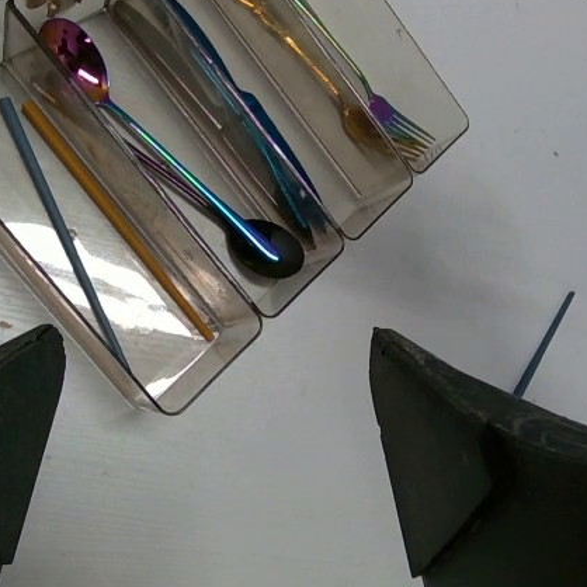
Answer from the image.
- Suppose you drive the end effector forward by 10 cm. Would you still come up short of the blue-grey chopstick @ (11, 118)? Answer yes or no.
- yes
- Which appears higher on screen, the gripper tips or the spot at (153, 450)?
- the gripper tips
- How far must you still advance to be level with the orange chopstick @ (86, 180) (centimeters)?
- 18.3 cm
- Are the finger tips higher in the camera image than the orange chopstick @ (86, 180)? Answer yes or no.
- no
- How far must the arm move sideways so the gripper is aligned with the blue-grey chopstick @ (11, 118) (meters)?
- left 0.130 m
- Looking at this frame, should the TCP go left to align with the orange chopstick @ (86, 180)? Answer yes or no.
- yes
